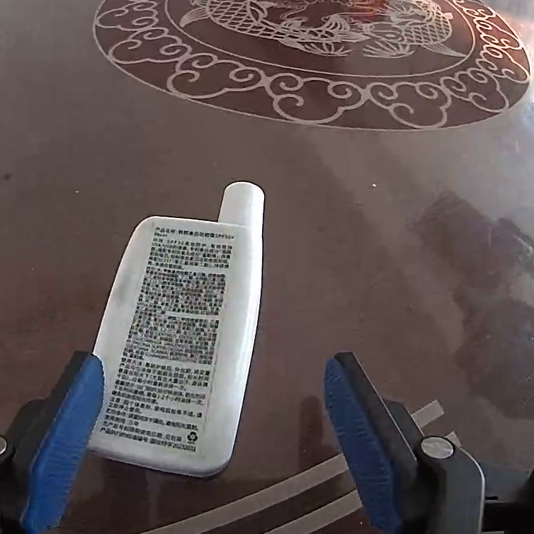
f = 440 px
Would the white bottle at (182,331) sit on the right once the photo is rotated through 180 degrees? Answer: yes
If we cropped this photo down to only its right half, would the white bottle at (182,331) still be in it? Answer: no
